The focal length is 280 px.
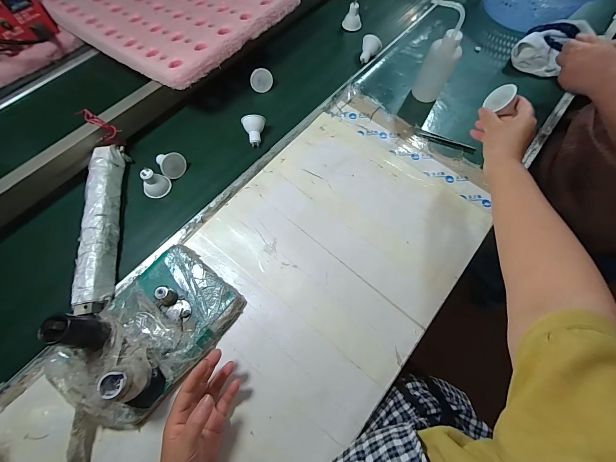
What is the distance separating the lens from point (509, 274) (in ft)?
1.131

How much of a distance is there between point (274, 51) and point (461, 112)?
45.8 cm

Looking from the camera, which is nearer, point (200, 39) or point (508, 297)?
point (508, 297)

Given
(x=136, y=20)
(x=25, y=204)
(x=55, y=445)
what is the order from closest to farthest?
(x=55, y=445) < (x=25, y=204) < (x=136, y=20)

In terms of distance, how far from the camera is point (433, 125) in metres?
0.609

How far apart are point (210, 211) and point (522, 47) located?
811 mm

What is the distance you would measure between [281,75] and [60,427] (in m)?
0.737

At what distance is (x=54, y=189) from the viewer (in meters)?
0.518

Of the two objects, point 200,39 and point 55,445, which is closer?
point 55,445

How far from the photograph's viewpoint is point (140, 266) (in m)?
0.473

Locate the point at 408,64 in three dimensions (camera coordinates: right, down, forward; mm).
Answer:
(252, -416, 703)

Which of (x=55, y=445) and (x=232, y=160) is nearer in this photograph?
(x=55, y=445)

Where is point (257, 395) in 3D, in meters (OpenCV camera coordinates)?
(-0.073, 0.236, 0.403)

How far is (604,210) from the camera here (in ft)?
1.958

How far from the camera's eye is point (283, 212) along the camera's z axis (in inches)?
20.07

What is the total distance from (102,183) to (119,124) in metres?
0.133

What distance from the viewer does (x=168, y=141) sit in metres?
0.584

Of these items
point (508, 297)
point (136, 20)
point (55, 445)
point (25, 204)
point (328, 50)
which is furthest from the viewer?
point (328, 50)

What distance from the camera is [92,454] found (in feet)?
1.209

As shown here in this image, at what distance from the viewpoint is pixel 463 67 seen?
0.704 metres

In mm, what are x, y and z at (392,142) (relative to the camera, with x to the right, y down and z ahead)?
(176, -183, 585)

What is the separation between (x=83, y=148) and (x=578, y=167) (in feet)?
3.318

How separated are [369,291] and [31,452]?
0.511 meters
